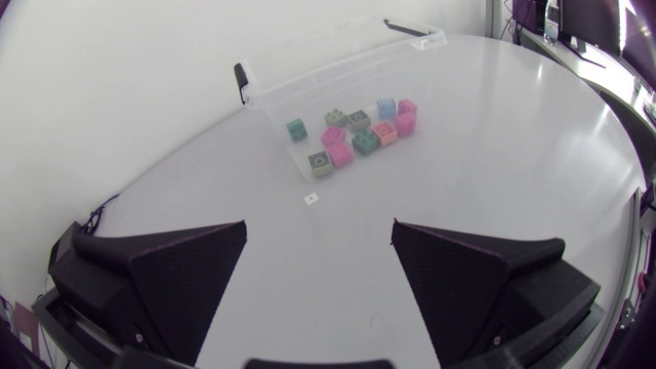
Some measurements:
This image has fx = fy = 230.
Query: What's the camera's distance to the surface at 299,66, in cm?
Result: 34.6 centimetres
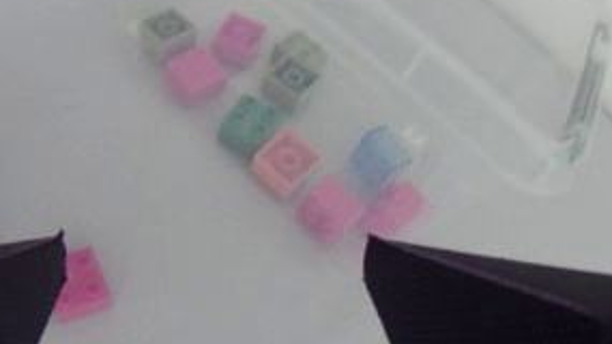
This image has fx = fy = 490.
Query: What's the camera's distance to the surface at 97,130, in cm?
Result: 30.1 centimetres
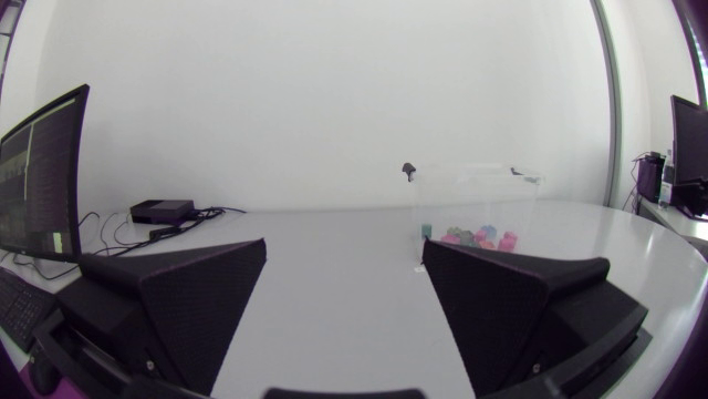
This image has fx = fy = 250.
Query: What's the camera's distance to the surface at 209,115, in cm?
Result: 74.9 centimetres
